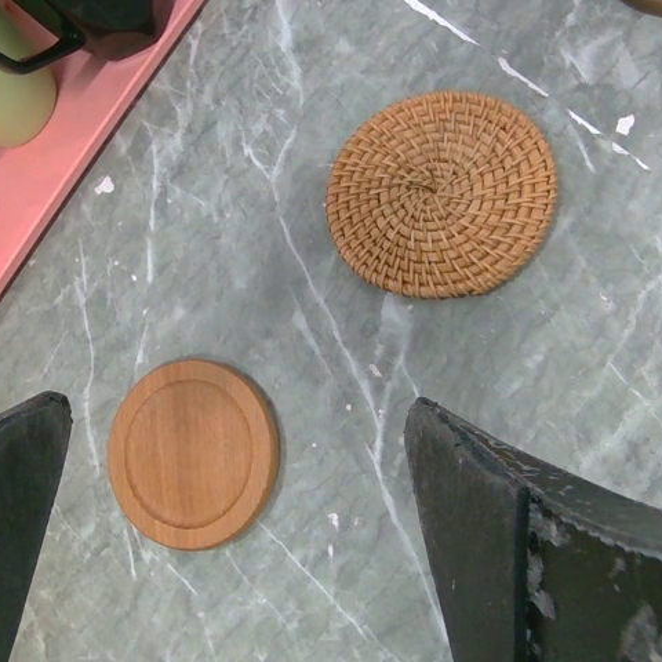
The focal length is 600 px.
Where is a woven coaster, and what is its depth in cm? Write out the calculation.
Location: (442, 193)
Edge pixels: (326, 195), (557, 195)
Apparent span = 557 − 326 = 231 px
Actual span ≈ 10.0 cm
Distance from the camera = focal length × actual span ÷ apparent span = 600 × 10.0 ÷ 231 = 26.0 cm
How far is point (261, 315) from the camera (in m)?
0.291
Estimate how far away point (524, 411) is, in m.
0.239
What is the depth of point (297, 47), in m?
0.311
